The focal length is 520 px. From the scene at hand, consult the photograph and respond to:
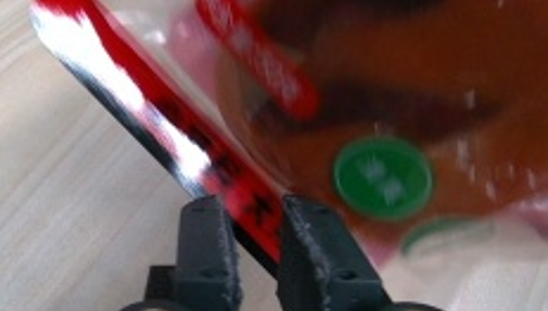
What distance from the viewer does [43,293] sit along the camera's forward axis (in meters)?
0.14

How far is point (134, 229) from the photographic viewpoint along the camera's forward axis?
6.41 inches

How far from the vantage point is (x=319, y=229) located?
95mm

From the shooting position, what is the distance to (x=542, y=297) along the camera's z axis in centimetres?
18.9

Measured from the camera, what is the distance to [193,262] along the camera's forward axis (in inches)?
3.15

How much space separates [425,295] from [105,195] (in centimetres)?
11.3

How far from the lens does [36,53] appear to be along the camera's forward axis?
0.19 meters

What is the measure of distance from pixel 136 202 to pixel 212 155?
0.06 metres

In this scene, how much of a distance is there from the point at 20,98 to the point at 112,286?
0.08m

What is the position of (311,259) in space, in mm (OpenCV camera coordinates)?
(6, 17, 85)

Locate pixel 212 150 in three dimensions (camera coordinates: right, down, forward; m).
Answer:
(-0.014, -0.001, 0.118)

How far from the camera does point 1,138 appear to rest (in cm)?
16.8

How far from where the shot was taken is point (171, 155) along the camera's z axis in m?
0.12

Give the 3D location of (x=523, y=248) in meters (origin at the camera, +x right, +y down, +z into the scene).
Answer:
(0.091, 0.035, 0.200)

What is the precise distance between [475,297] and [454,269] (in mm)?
12

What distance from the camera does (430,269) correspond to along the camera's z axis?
184 mm
